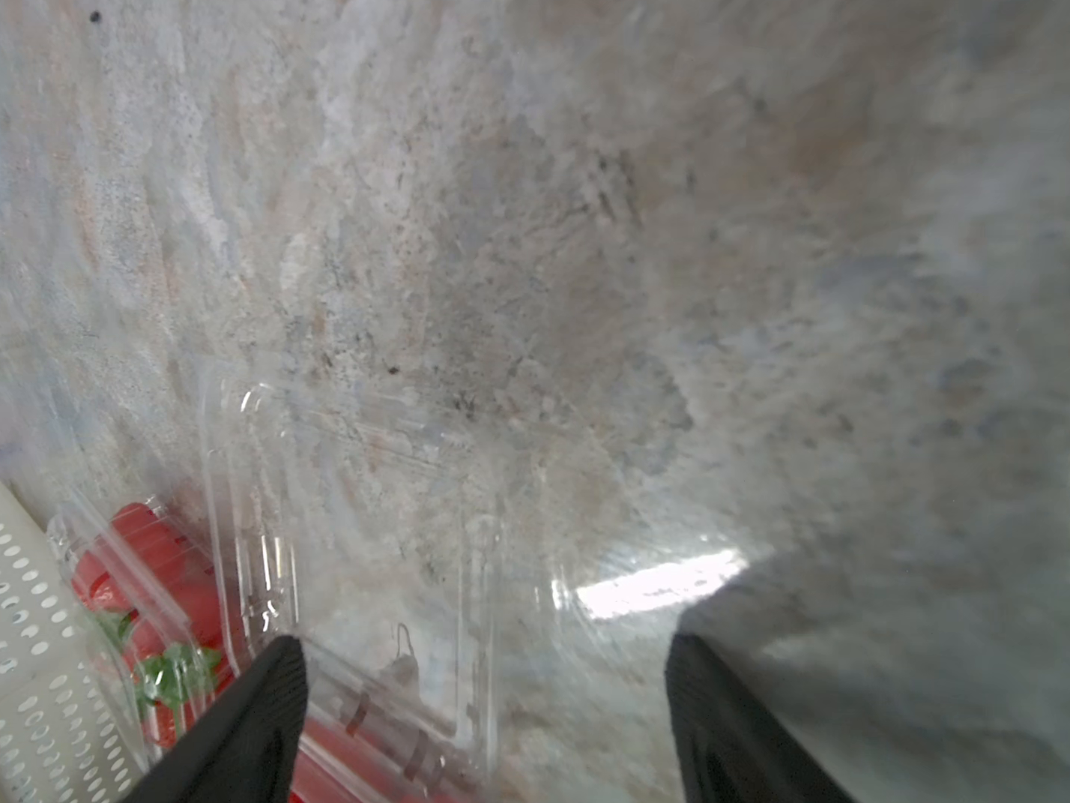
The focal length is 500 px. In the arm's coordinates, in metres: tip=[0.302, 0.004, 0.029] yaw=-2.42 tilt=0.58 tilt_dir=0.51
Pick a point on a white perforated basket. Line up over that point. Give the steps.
White perforated basket: pixel (4, 654)
Where the gripper would land: (549, 593)
Offset right in the image ≈ -0.341 m
Offset up in the image ≈ -0.177 m
Image right, in the arm's axes = (cos(yaw), sin(yaw)) = (cos(-2.42), sin(-2.42)) = (-0.751, -0.661)
Image up, in the arm's axes = (-sin(yaw), cos(yaw)) = (0.661, -0.751)
Move = offset right · image right + offset up · image up = -0.341 · (-0.751, -0.661) + (-0.177) · (0.661, -0.751) = (0.139, 0.358) m
New position = tip + move = (0.302, 0.004) + (0.139, 0.358) = (0.441, 0.362) m
Length of the move = √(0.139² + 0.358²) = 0.384 m
Lined up before moving (within 0.02 m)? 0.384 ≥ 0.02, so no
